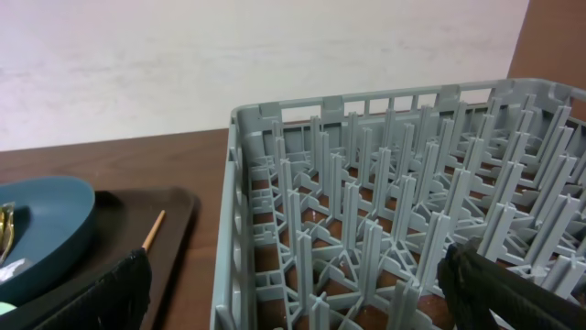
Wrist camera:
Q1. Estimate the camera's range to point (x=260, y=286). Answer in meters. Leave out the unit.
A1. 0.273

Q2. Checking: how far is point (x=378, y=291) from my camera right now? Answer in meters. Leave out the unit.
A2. 0.256

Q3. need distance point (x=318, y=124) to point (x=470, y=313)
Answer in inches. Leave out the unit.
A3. 14.0

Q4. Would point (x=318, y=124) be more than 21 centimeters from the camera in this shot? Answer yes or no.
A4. yes

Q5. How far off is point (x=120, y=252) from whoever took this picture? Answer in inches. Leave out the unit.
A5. 12.9

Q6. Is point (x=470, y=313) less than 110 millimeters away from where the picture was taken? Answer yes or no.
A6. yes

